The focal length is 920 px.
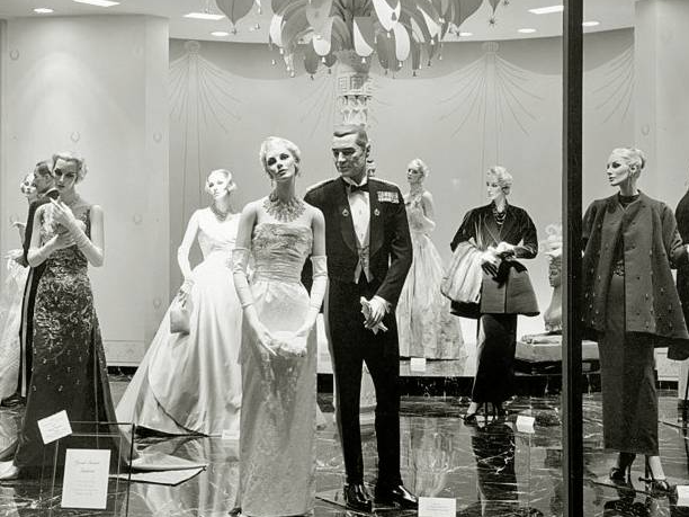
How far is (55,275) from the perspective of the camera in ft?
14.1

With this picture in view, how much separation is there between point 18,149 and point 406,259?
16.6 feet

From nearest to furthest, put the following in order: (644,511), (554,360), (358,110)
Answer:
(644,511) < (358,110) < (554,360)

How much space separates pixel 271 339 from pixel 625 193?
8.49 feet

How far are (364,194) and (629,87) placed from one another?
2608mm

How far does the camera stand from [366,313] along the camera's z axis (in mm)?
3743

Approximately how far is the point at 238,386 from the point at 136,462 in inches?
36.1

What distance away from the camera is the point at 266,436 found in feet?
11.7

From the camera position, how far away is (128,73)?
729 cm

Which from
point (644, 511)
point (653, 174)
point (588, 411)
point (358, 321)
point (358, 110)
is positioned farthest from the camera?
point (358, 110)

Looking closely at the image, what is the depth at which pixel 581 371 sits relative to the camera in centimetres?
96

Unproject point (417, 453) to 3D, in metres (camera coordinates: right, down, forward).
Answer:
(0.39, 1.05, 4.98)

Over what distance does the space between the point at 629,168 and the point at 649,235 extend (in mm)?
322

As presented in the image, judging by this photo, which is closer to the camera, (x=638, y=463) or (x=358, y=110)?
(x=638, y=463)

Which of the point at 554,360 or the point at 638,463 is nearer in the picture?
the point at 638,463

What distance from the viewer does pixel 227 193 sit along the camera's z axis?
227 inches

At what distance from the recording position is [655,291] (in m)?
1.57

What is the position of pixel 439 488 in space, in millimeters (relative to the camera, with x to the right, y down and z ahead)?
(441, 1065, 4268)

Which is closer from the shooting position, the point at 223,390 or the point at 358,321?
the point at 358,321

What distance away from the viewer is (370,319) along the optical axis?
12.3ft

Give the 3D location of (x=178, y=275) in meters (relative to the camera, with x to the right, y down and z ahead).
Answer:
(-1.40, 0.14, 7.73)

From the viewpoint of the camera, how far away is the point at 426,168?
6.21m

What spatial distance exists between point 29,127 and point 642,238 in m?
7.30
